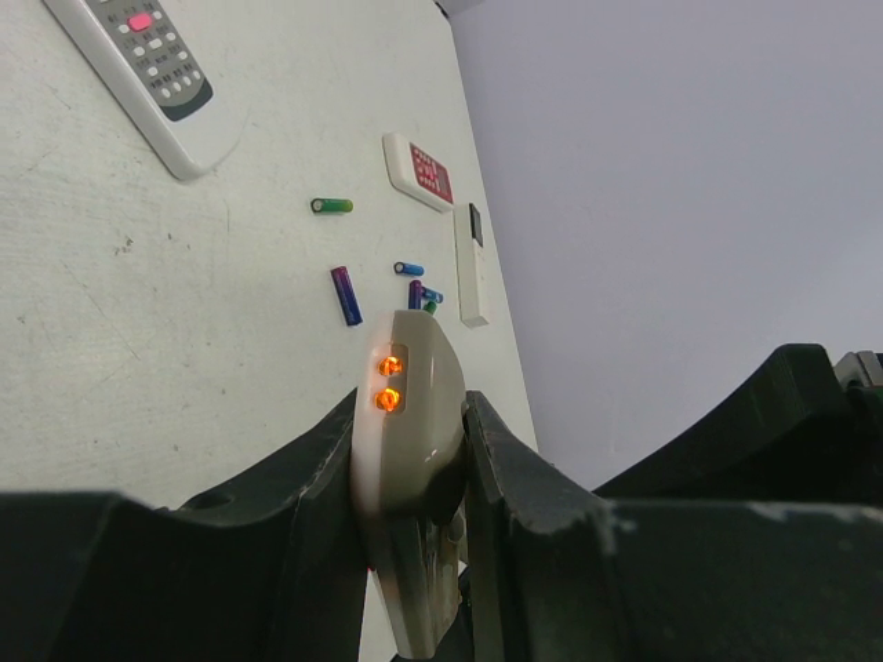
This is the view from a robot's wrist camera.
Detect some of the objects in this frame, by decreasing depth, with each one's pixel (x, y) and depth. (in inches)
- purple battery: [415, 288]; 19.6 in
- blue battery: [409, 269]; 19.3 in
- purple battery: [340, 275]; 15.1 in
- green battery: [319, 206]; 14.9 in

